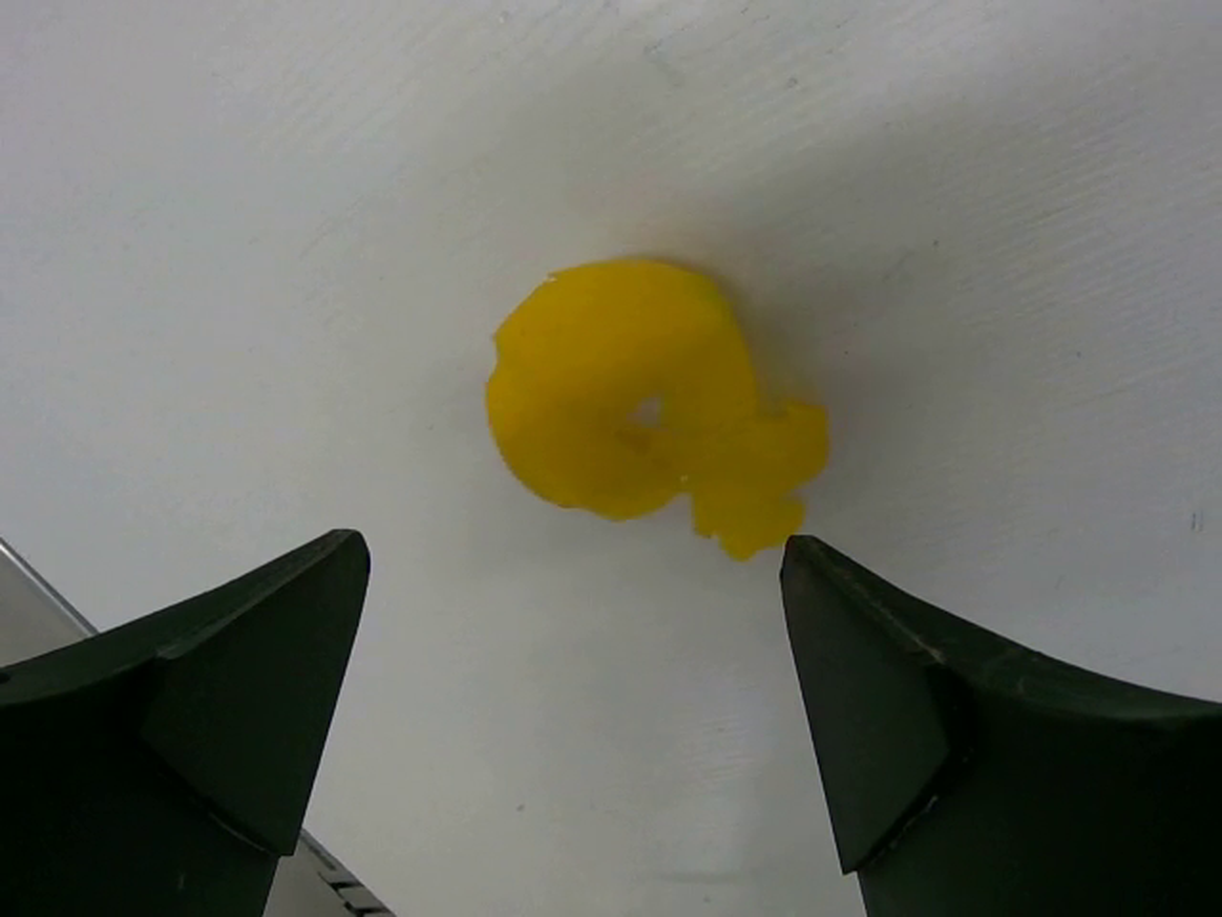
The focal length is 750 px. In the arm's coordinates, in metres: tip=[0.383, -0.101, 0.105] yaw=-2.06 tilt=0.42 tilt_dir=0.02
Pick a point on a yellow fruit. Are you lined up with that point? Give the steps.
Yellow fruit: pixel (640, 402)
Where the gripper would land: (613, 449)
Gap right in the image ~ 0.006 m
Gap up in the image ~ 0.012 m
Image right, in the arm's axes = (cos(yaw), sin(yaw)) = (cos(-2.06), sin(-2.06)) = (-0.470, -0.883)
Image up, in the arm's axes = (-sin(yaw), cos(yaw)) = (0.883, -0.470)
Move = gap right * image right + gap up * image up = 0.006 * (-0.470, -0.883) + 0.012 * (0.883, -0.470) = (0.008, -0.011) m
Goal = tip + move = (0.383, -0.101) + (0.008, -0.011) = (0.391, -0.112) m
Distance to move = sqrt(0.008**2 + (-0.011)**2) = 0.014 m
Lined up (within 0.02 m)? 0.014 < 0.02, so yes
